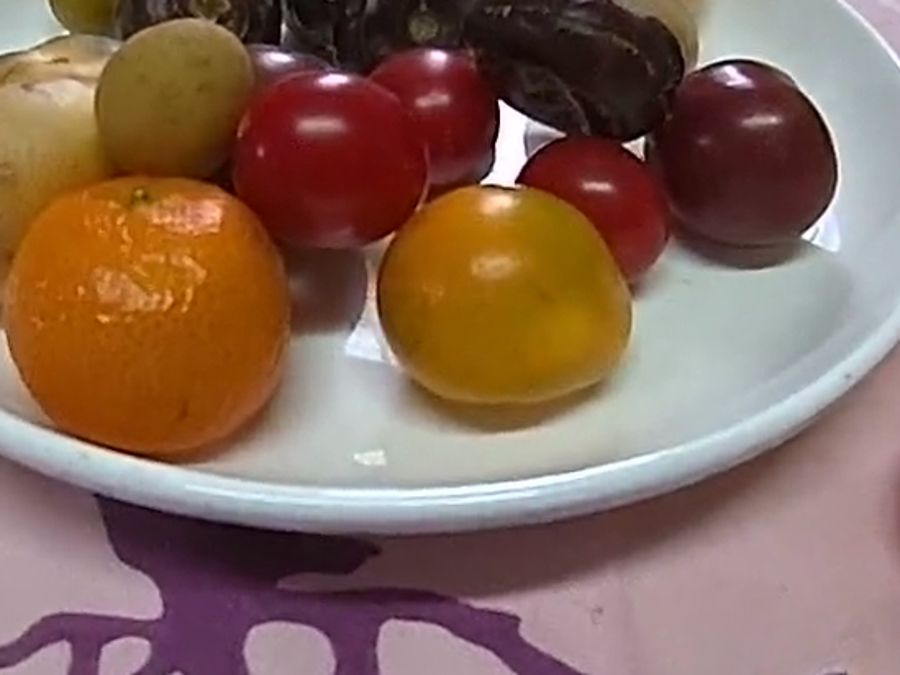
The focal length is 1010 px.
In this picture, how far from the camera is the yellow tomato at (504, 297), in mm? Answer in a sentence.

The distance from the camera to the yellow tomato at (504, 297) is 155 mm.

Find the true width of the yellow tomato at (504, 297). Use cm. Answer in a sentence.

The real width of the yellow tomato at (504, 297) is roughly 4.2 cm.

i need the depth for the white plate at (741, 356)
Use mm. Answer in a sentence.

The distance between the lens and the white plate at (741, 356) is 183 mm.

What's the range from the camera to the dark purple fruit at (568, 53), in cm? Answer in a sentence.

The dark purple fruit at (568, 53) lies at roughly 17.5 cm from the camera.

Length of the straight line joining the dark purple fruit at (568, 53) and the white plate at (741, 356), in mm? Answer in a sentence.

The direct distance between the dark purple fruit at (568, 53) and the white plate at (741, 356) works out to 65 mm.

